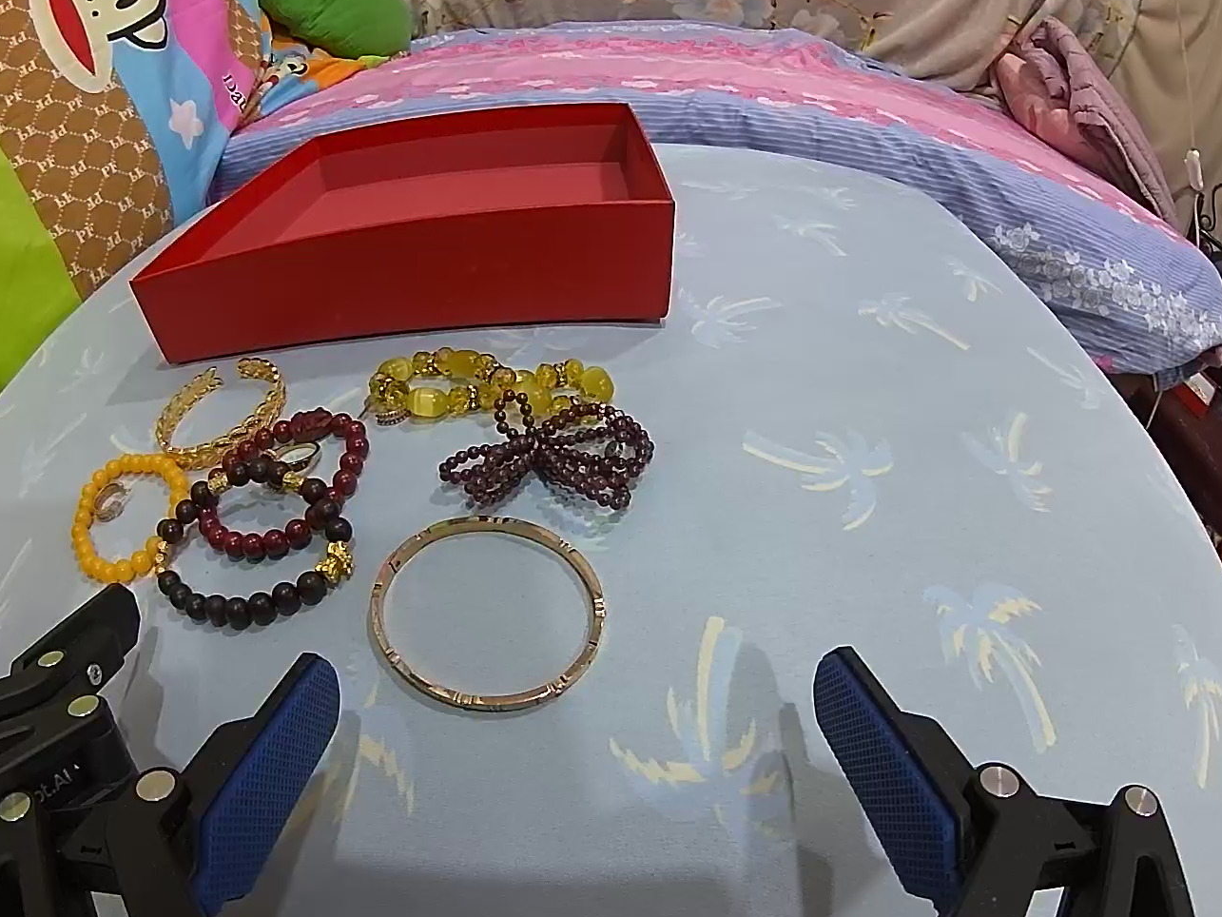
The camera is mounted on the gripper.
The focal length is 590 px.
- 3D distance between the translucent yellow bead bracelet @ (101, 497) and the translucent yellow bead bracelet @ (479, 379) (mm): 163
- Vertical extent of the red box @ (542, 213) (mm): 53
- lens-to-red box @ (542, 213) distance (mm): 191
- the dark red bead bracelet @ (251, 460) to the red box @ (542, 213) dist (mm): 129
